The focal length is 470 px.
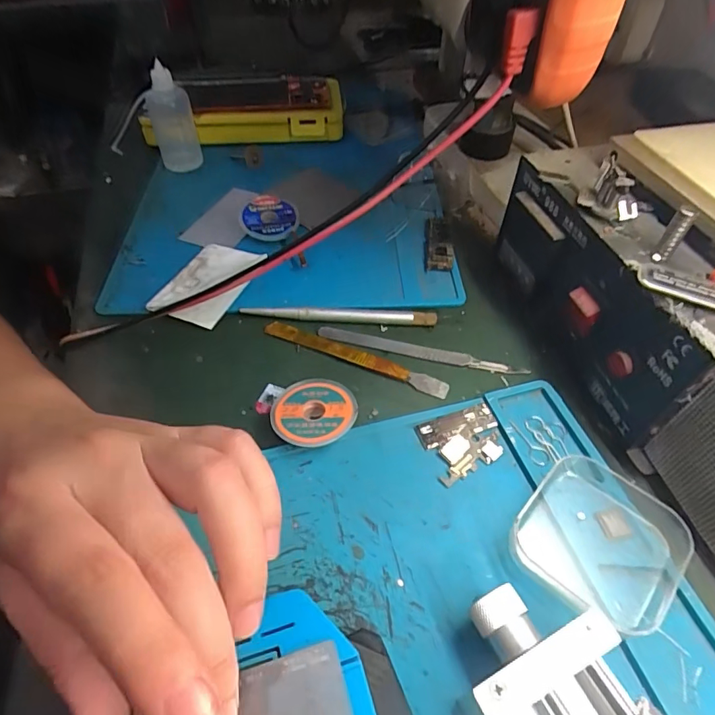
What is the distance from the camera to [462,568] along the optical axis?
0.694 ft

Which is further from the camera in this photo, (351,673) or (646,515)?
(646,515)

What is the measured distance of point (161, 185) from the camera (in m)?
0.417

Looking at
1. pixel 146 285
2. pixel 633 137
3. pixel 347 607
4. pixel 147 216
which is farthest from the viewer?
pixel 147 216

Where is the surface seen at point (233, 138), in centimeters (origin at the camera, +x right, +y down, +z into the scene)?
(-11.7, -20.7, 44.9)

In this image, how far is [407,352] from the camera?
0.966 feet

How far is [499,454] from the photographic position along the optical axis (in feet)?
0.810

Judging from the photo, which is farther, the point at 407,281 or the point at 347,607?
the point at 407,281

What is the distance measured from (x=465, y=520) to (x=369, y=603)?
0.193 feet

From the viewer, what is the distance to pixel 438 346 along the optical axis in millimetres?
299

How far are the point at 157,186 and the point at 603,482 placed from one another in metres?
0.406

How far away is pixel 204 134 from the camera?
1.462 feet

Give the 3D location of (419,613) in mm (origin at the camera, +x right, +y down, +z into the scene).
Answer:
(26, 108, 200)

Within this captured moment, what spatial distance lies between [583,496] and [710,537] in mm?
53

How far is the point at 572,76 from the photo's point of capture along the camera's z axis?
20.7cm

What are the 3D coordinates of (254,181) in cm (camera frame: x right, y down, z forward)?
(-9.0, -15.5, 41.6)

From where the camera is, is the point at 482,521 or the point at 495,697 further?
the point at 482,521

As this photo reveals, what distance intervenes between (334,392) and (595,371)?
0.140 m

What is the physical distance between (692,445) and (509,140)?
29.0 centimetres

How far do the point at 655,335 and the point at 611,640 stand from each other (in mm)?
124

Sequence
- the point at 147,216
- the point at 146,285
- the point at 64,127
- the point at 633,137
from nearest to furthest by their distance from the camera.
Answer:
the point at 633,137, the point at 146,285, the point at 147,216, the point at 64,127

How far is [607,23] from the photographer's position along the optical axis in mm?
191

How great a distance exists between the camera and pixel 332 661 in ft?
0.552
